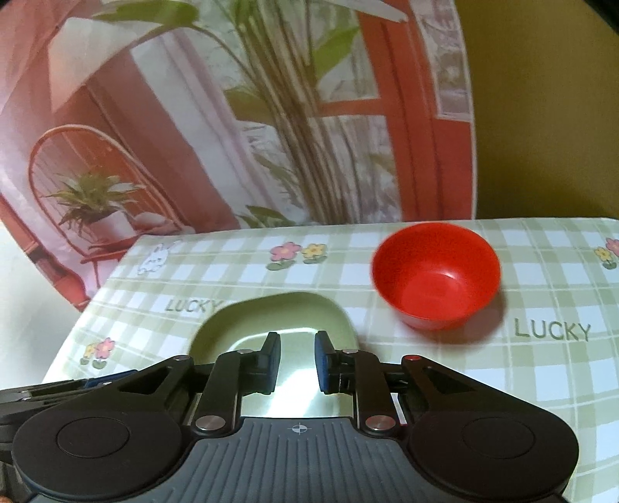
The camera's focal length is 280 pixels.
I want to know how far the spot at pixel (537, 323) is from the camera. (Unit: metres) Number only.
0.197
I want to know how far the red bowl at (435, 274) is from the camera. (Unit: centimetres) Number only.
27.3
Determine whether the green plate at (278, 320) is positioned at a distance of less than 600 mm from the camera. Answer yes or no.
Yes
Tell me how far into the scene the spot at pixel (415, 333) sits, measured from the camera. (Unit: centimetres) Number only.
24.2
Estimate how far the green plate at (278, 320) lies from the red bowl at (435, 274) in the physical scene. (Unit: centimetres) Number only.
16.5
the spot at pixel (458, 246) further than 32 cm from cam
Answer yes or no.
No
